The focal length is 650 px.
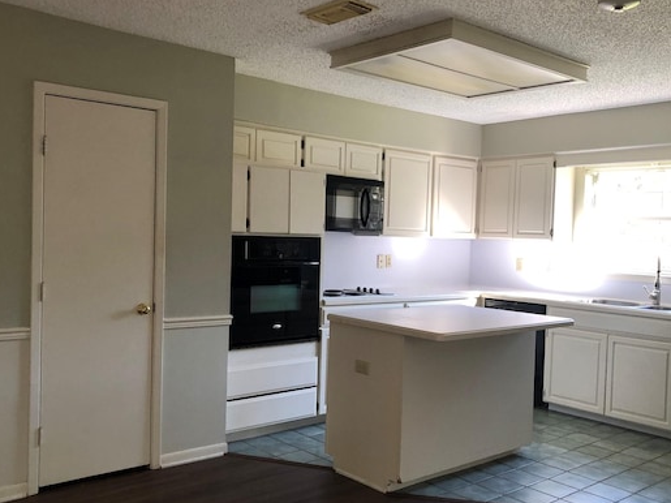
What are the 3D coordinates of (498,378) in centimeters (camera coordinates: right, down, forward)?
(96, 75, 382)

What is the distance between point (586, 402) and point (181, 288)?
10.2ft

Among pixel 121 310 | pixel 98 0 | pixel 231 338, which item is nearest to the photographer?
pixel 98 0

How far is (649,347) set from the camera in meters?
4.47

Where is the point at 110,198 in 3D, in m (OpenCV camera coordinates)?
(-1.19, -0.28, 3.43)

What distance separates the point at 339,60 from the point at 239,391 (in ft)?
7.01

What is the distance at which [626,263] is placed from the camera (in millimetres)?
5276

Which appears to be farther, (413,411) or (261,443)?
(261,443)

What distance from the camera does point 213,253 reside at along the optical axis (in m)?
3.83

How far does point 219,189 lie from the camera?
384 centimetres

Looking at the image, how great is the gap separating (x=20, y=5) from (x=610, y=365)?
433 centimetres

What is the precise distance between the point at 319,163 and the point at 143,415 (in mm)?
2127

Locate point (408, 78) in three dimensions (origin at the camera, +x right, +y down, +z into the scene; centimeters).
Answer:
(43, -101, 378)

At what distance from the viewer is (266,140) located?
4414mm

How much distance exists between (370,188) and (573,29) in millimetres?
2156

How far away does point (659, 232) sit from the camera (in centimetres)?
510

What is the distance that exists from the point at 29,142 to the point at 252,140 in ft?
4.94

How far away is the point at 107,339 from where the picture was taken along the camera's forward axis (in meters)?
3.45

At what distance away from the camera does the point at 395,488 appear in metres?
3.40

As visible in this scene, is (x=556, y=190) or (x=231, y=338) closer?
(x=231, y=338)

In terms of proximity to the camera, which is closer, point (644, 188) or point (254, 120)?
point (254, 120)

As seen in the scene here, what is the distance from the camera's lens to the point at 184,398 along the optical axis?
3.76 meters

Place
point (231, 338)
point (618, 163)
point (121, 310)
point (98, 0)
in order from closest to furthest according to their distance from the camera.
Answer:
1. point (98, 0)
2. point (121, 310)
3. point (231, 338)
4. point (618, 163)
